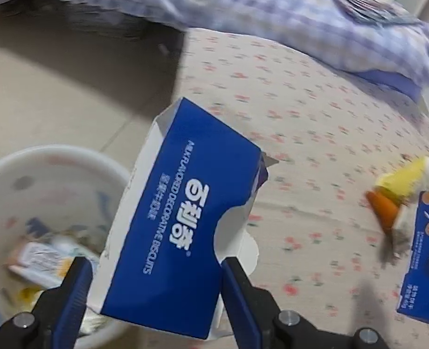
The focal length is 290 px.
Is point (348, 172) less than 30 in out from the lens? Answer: Yes
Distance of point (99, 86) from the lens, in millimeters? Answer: 714 mm
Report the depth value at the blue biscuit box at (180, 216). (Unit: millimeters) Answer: 108 mm
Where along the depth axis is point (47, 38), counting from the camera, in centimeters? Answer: 77.9 cm
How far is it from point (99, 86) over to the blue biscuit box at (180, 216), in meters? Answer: 0.723 m
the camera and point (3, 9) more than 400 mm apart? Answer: Yes
